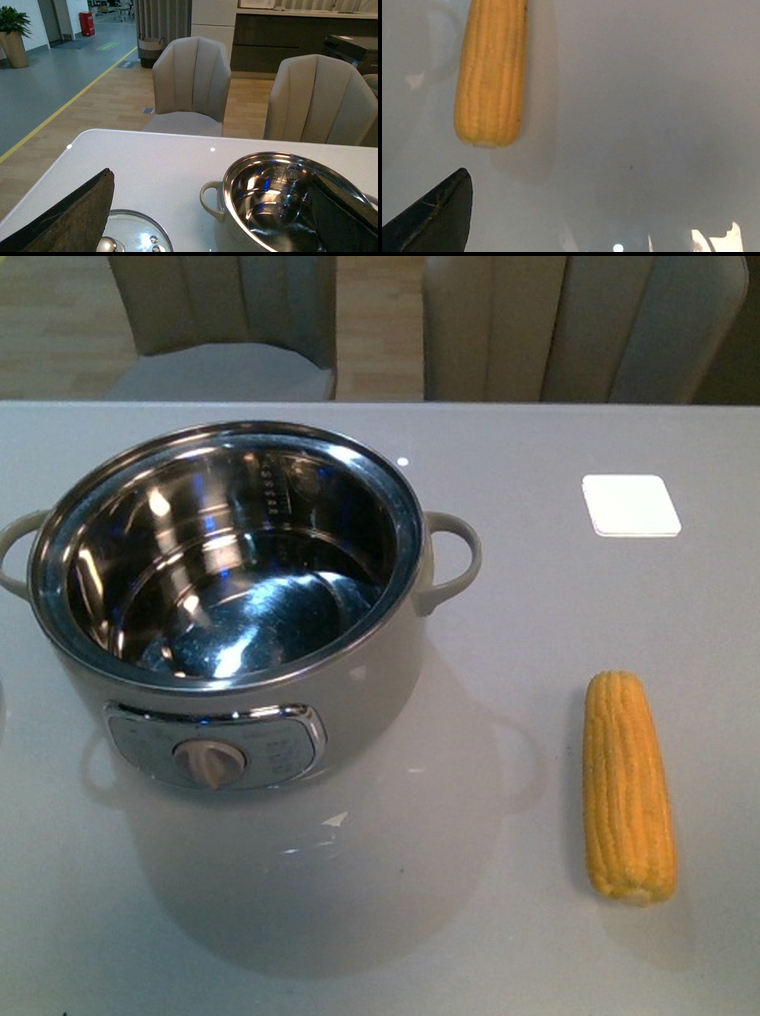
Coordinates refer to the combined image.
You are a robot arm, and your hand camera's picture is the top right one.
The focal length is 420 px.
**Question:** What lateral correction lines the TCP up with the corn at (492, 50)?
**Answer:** 94 millimeters left

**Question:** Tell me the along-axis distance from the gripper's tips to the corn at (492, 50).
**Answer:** approx. 205 millimeters

